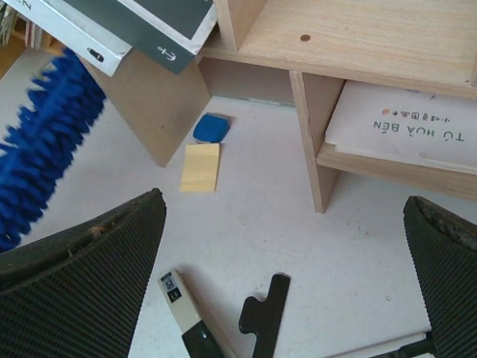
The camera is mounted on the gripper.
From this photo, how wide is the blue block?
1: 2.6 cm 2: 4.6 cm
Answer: 2
